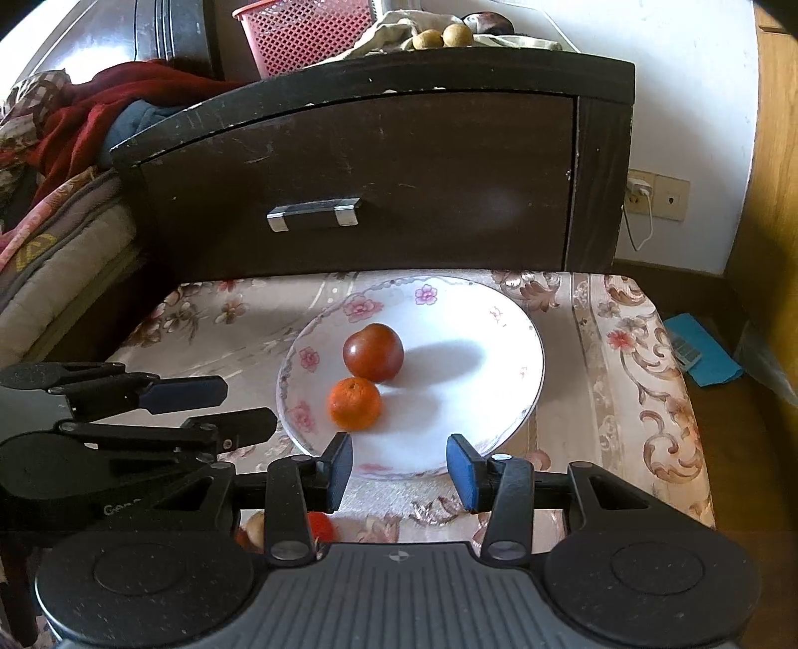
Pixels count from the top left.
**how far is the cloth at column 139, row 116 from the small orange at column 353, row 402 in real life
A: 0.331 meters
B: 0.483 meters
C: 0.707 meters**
B: 0.483 meters

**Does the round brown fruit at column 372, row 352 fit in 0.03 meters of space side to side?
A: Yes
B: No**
B: No

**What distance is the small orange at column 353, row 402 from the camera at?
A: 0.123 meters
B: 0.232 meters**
B: 0.232 meters

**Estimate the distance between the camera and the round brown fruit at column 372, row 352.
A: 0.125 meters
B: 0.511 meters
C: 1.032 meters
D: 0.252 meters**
D: 0.252 meters

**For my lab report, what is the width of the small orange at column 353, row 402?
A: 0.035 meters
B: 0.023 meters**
A: 0.035 meters

